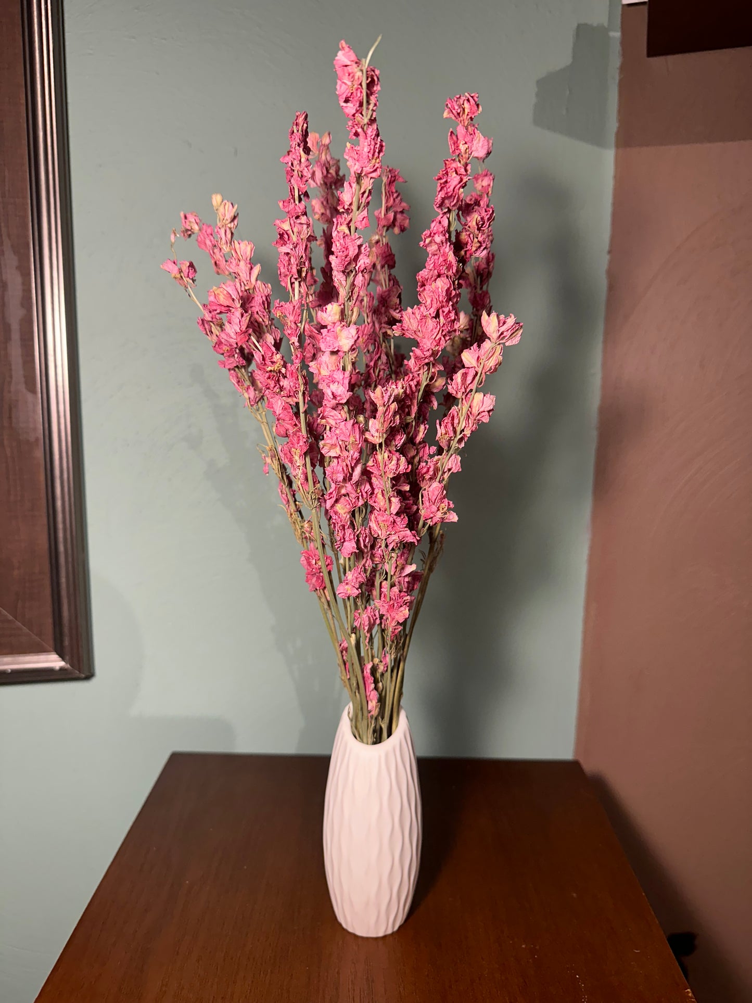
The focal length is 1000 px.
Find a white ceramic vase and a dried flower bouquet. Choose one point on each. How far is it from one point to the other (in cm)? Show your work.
White ceramic vase: pixel (372, 829), depth ≈ 88.4 cm
Dried flower bouquet: pixel (362, 372), depth ≈ 89.2 cm
Gap in the image plane ≈ 40.6 cm
Depth gap = 89.2 − 88.4 = 0.8 cm
Distance = √(gap in the image plane² + depth gap²) = √(40.6² + 0.8²) = 40.6 cm
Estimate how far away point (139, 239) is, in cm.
110.0
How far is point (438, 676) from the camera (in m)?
1.198
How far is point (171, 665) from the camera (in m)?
1.195
